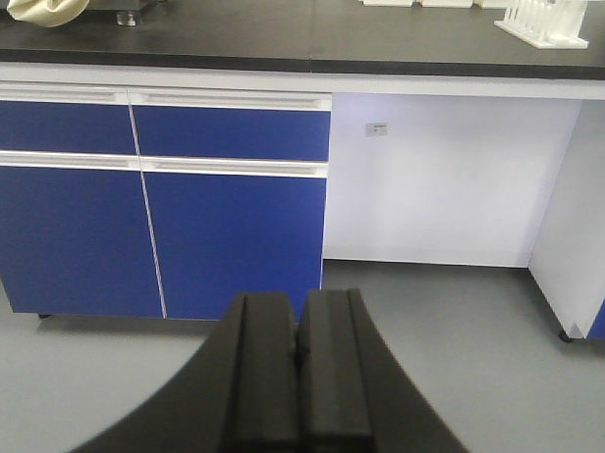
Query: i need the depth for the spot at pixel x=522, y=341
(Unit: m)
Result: ~1.236 metres
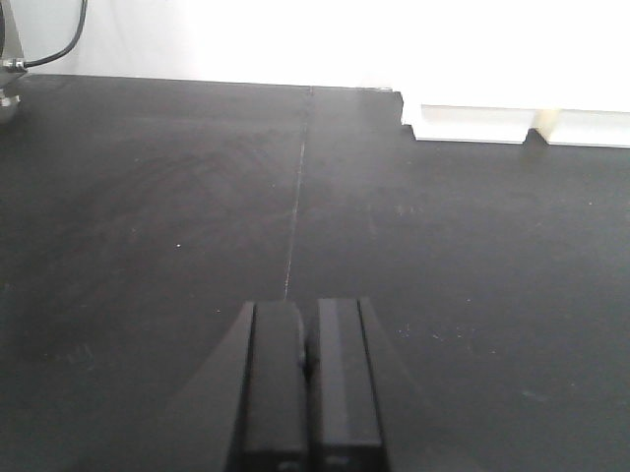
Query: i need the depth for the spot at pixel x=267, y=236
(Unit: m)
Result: ~0.413 metres
